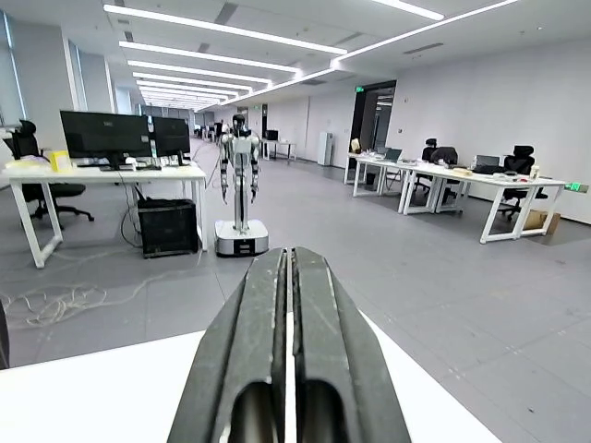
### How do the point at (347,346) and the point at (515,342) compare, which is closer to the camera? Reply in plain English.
Should be the point at (347,346).

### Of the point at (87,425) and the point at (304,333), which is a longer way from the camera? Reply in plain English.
The point at (87,425), it's more distant.

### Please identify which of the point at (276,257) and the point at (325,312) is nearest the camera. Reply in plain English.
The point at (325,312) is nearer.

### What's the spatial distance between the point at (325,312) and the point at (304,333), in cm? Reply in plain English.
About 0.8 centimetres.

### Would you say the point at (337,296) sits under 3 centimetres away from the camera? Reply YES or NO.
NO

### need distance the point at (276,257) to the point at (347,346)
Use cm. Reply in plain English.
~3.7 centimetres

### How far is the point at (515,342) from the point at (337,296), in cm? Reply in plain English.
Around 210.0 centimetres, point to point.

